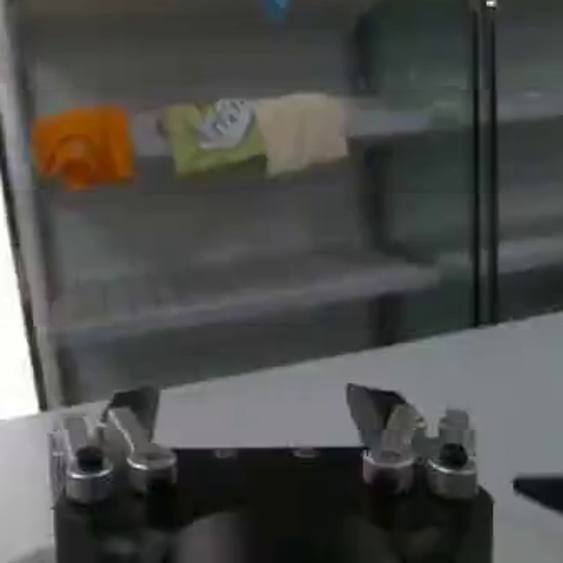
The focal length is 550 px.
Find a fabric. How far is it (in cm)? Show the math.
Position in the image: (80, 140)
Endpoints: (36, 157), (129, 141)
Size in pixels = sqrt((129 - 36)^2 + (157 - 141)^2) = 94 px
Real size: about 18.1 cm
Depth = focal length * real size / size in pixels = 550 * 18.1 / 94 = 105.9 cm
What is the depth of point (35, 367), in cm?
100.8
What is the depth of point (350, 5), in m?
1.410
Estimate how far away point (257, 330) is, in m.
1.566
